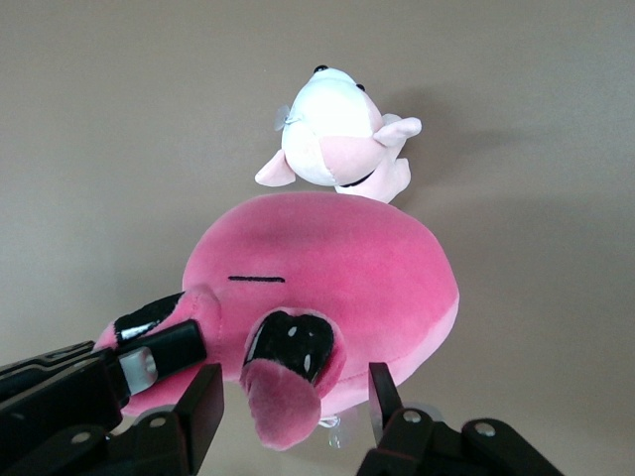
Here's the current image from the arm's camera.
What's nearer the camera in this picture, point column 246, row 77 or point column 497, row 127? Point column 497, row 127 is nearer.
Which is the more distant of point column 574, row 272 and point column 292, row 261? The farther one is point column 574, row 272.
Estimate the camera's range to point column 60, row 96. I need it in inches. About 28 inches.
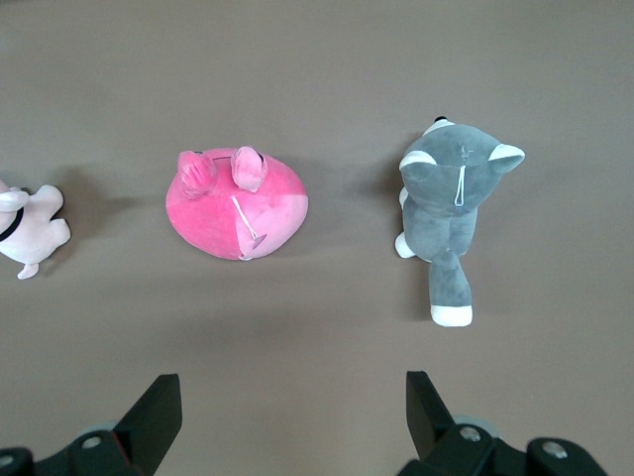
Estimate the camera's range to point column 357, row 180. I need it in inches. About 23 inches.
